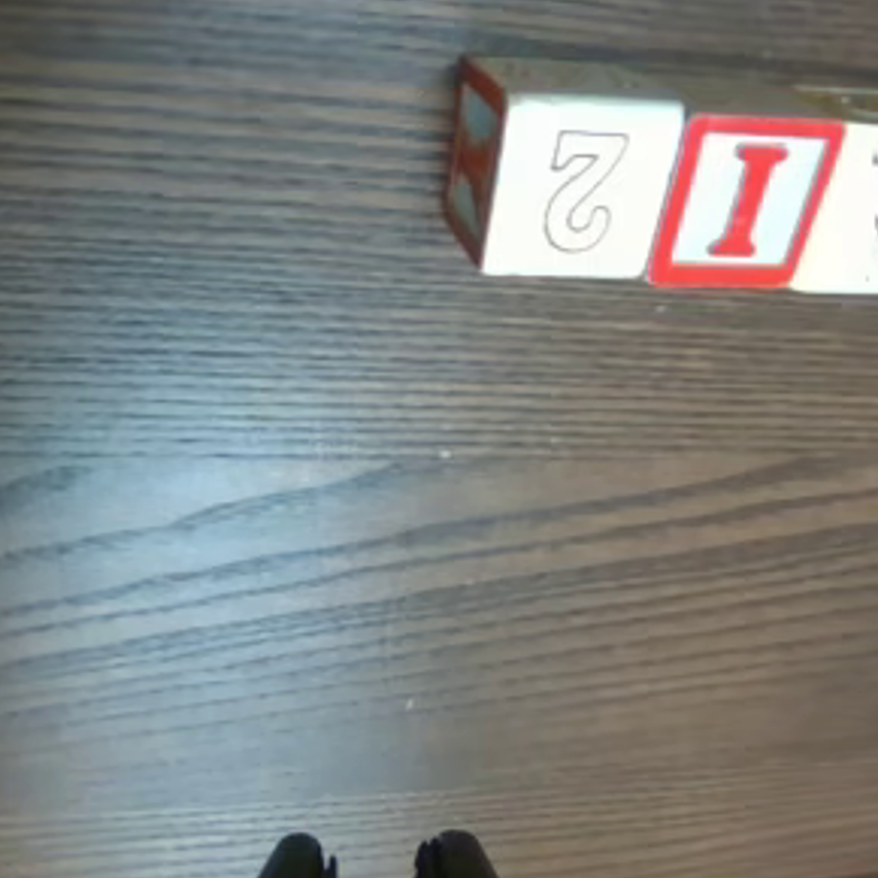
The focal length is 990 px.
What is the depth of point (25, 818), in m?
0.283
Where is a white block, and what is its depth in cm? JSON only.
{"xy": [570, 125], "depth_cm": 15.6}
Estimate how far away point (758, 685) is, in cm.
30.1
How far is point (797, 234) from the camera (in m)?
0.174
